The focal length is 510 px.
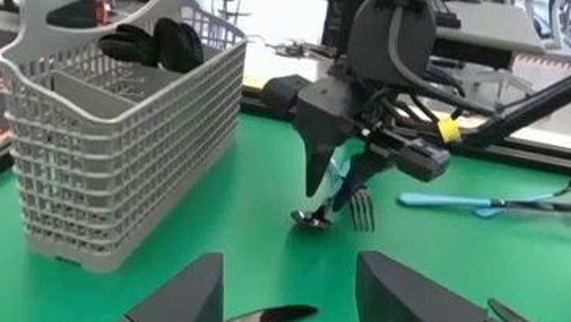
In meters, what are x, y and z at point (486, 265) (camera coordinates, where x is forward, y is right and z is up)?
(0.484, 0.186, -0.098)

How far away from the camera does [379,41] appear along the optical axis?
0.372m

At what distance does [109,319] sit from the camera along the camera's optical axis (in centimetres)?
35.6

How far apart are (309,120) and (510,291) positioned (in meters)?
0.231

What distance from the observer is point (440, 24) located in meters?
1.156

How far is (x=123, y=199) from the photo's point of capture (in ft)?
1.270

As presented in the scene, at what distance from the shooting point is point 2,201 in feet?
1.528

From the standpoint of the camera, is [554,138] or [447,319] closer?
[447,319]

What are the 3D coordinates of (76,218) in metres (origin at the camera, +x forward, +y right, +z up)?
(0.379, -0.160, -0.044)

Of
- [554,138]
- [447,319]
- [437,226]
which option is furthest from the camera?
[554,138]

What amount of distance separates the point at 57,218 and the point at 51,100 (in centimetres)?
10.2

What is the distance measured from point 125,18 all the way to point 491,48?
3.011 ft

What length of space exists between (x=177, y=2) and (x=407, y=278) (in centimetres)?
53.8

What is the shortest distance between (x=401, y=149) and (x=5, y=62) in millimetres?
311

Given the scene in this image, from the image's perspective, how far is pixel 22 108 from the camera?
0.348 metres

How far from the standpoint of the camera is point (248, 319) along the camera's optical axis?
37.5 centimetres

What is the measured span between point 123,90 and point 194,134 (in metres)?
0.083

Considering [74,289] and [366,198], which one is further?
[366,198]

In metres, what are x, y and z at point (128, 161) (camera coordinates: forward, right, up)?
(0.381, -0.119, -0.001)

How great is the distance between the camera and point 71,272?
393 mm

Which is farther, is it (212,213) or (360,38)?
(212,213)

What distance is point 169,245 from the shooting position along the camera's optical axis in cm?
44.3

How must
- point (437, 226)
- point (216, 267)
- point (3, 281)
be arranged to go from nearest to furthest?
point (216, 267) < point (3, 281) < point (437, 226)
